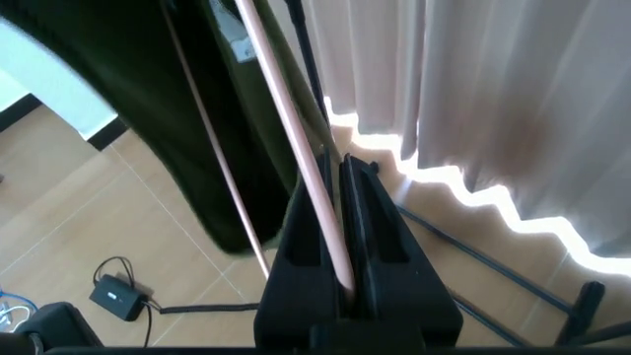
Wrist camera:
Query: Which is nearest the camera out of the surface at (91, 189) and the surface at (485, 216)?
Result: Looks like the surface at (485, 216).
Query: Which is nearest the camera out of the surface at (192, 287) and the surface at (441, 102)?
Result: Looks like the surface at (441, 102).
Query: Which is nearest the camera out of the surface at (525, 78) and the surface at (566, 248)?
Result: Looks like the surface at (525, 78).
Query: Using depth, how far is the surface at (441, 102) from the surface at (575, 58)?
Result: approx 308mm
